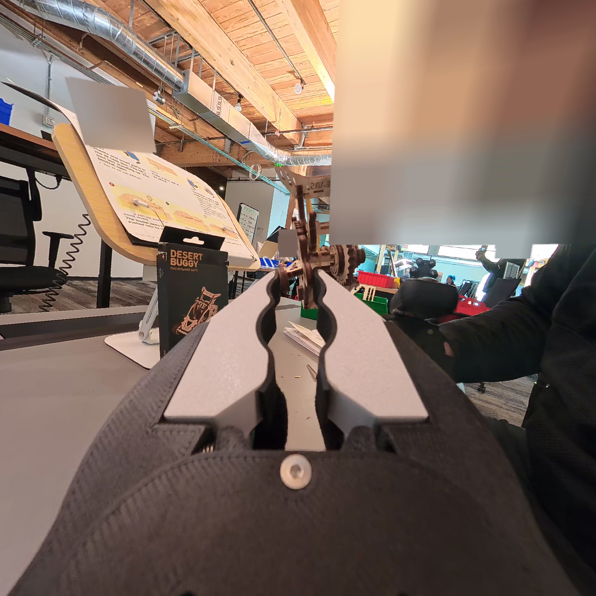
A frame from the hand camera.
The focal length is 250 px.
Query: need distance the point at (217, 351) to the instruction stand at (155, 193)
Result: 0.430 metres or so.
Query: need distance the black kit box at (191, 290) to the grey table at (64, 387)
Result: 0.175 metres or so.
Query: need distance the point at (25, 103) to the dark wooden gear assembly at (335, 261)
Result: 5.045 metres or so.
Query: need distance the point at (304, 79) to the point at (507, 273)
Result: 3.707 metres or so.
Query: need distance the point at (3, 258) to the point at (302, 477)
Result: 2.393 metres or so.
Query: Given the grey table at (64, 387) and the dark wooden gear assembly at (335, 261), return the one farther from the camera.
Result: The grey table is further away.
